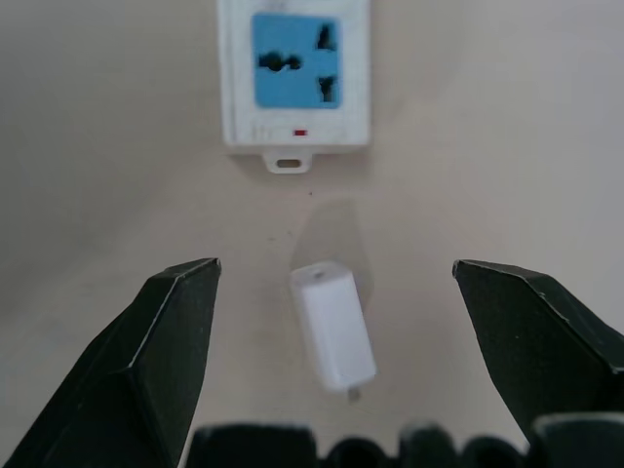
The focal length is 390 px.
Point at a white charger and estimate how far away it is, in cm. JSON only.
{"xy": [333, 325], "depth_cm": 17.1}
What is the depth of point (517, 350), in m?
0.077
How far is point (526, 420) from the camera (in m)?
0.074
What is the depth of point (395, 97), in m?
0.195
